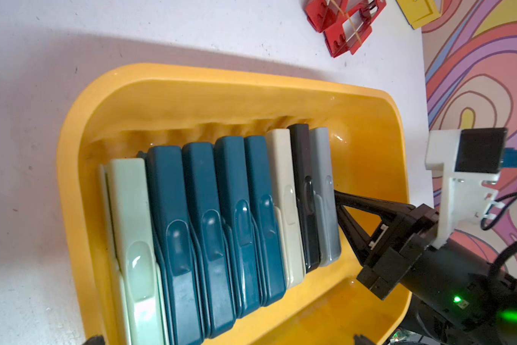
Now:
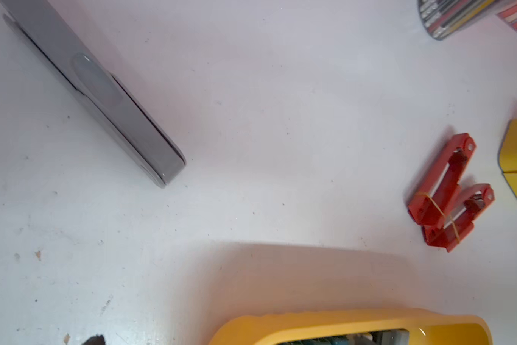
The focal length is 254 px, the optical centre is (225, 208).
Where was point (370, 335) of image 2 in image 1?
[287, 130]
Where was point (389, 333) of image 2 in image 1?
[303, 125]
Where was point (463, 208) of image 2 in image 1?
[361, 20]
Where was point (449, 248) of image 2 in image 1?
[353, 51]
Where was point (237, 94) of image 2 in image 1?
out of view
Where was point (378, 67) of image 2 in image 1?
out of view
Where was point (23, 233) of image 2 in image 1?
out of view
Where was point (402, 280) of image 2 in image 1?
hidden
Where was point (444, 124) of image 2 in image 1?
out of view
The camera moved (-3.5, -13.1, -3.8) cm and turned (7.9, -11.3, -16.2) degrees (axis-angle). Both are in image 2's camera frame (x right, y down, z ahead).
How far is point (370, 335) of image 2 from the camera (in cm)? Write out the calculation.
In image 1: (287, 130)
Lens distortion: small, but non-square pixels can throw off triangulation
Depth by eye ~ 25.8 cm
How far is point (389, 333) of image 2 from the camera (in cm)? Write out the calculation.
In image 1: (303, 125)
Lens distortion: small, but non-square pixels can throw off triangulation
Depth by eye ~ 26.5 cm
